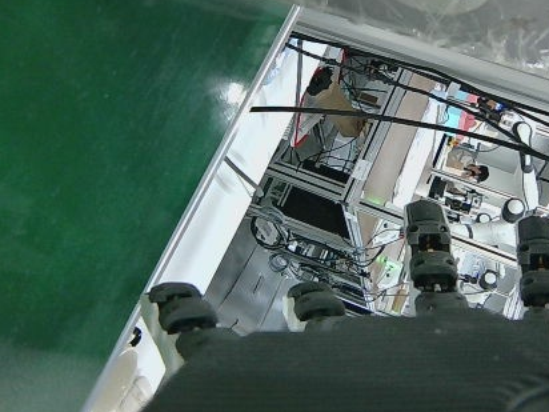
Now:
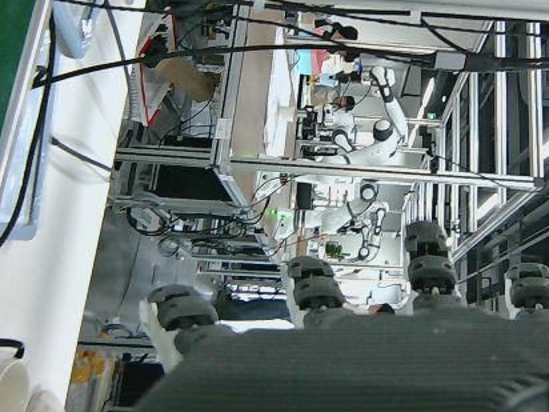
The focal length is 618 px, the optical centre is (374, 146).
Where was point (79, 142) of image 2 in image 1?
[238, 155]
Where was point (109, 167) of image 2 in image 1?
[256, 184]
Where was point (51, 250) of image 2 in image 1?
[187, 248]
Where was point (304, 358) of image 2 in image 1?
on the gripper
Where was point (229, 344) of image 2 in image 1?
on the gripper
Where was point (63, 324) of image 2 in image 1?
hidden
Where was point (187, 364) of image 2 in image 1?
on the gripper
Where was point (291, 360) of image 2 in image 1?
on the gripper
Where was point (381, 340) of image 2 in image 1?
on the gripper
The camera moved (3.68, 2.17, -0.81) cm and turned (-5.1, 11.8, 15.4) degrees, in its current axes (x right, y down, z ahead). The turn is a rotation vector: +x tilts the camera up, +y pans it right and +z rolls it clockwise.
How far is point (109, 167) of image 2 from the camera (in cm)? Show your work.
Match in image 1: (256, 184)
Lens distortion: small
Without the rotation = (256, 184) rotated by (5.1, -11.8, -15.4) degrees = (127, 179)
Shift in x = 127 − 109 = 18 px
Pixels from centre = 127 − 374 = -247 px
Depth = (focal length × move right − pixels from centre × move ahead) / shift = (618 × 3.68 − (-247) × (-0.81)) / 18 = (2274.24 − 200.07) / 18 = 2074.17 / 18 = 115.2 cm
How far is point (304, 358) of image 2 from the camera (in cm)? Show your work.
Match in image 1: it moves with the camera, so can't triangulate
Depth by eye ≈ 10.9 cm
